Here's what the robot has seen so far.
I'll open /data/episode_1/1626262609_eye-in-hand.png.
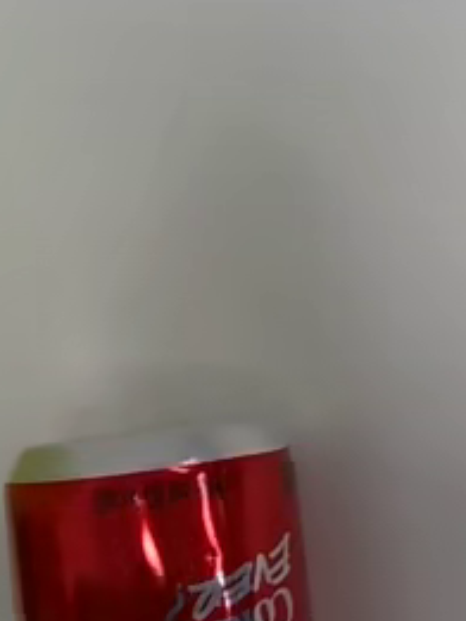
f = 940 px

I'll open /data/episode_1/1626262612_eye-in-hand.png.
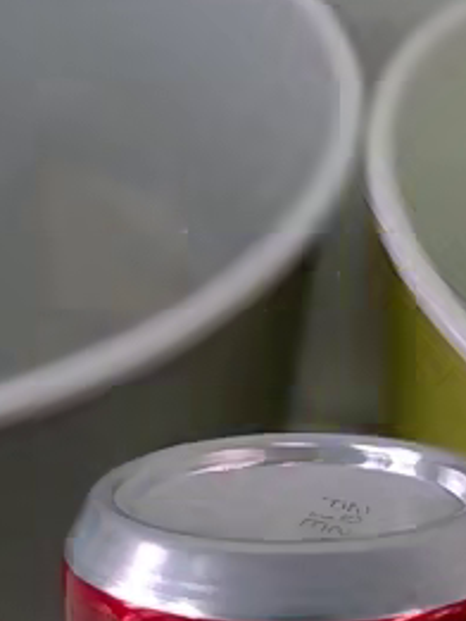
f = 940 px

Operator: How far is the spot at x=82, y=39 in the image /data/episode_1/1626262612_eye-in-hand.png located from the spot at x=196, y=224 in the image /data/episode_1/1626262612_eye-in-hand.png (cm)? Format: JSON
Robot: {"value_cm": 6.9}
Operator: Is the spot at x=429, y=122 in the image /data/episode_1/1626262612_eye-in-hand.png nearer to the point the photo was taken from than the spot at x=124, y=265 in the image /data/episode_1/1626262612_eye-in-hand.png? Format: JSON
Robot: {"value": true}
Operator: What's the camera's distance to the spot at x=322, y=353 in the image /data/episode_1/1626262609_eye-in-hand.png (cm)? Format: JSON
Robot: {"value_cm": 19.0}
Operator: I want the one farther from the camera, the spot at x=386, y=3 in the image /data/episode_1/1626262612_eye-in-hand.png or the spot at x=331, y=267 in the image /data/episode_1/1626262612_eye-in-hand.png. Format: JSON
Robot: {"value": "spot at x=331, y=267 in the image /data/episode_1/1626262612_eye-in-hand.png"}
